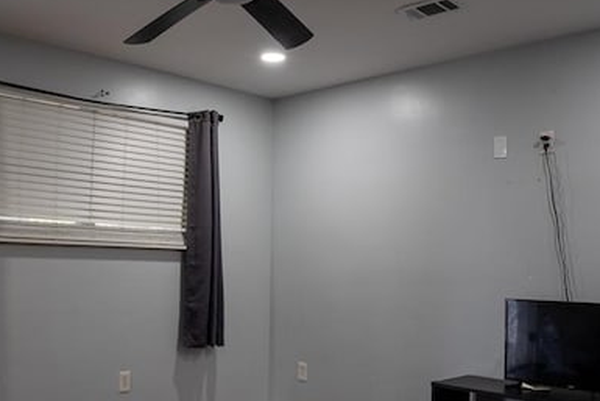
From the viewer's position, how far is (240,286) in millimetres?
5041

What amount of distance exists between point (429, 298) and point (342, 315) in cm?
71

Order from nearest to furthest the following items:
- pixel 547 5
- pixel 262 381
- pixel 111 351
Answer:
pixel 547 5, pixel 111 351, pixel 262 381

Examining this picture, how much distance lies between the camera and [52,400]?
391cm

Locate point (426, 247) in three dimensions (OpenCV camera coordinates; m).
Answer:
(0.81, 0.30, 4.41)

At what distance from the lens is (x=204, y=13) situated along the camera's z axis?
3.51m

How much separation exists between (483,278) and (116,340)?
7.68ft

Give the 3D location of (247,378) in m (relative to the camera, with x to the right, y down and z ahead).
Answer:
(-0.41, 1.35, 5.04)

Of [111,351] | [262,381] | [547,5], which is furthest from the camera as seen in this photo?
[262,381]

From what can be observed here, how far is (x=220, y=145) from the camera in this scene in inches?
196

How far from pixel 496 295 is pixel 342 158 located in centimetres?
149

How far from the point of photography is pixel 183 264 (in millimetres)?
4641

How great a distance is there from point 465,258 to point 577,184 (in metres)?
0.78

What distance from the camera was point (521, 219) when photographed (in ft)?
13.1

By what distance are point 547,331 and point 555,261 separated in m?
0.46

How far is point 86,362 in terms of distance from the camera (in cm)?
408

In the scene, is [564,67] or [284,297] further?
[284,297]

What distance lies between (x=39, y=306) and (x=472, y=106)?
2.93 metres

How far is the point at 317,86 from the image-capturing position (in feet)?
16.5

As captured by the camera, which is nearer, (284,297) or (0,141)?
(0,141)

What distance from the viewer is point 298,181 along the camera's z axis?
518 cm

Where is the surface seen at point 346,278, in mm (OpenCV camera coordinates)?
(327, 556, 4795)

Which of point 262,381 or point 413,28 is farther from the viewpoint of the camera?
point 262,381
